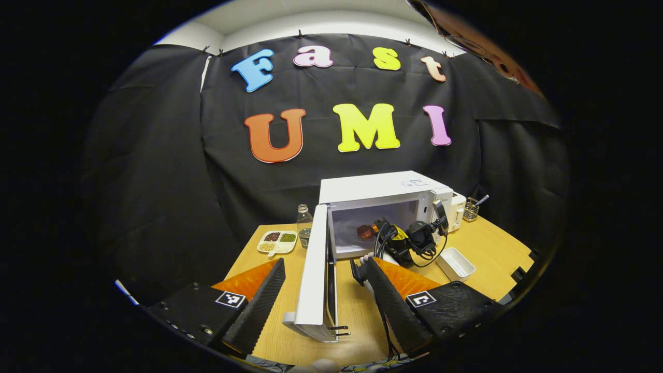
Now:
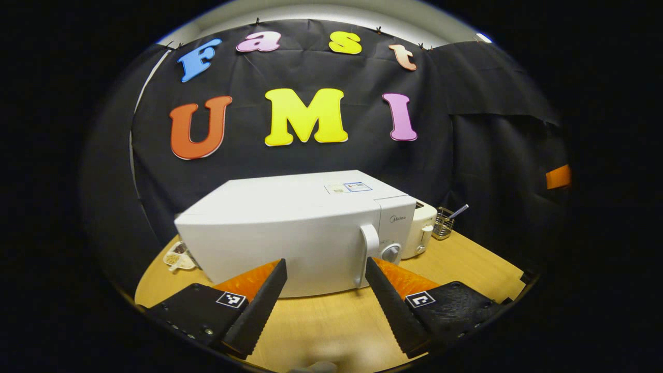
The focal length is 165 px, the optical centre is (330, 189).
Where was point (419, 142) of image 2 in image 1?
[453, 146]
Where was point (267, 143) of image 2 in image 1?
[340, 149]
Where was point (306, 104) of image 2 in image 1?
[367, 118]
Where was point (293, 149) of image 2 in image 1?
[359, 154]
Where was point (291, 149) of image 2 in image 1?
[358, 154]
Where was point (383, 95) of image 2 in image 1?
[423, 107]
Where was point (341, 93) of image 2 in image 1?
[391, 107]
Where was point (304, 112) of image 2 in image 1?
[365, 124]
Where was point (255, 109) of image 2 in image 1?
[326, 121]
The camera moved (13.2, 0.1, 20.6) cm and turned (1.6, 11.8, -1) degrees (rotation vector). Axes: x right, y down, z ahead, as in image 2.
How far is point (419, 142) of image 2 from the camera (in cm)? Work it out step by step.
Same point in image 1: (453, 146)
Lens distortion: too large to triangulate
Estimated depth ≈ 72.7 cm
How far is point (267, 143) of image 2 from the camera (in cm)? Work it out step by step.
Same point in image 1: (340, 149)
Lens distortion: too large to triangulate
Estimated depth ≈ 57.6 cm
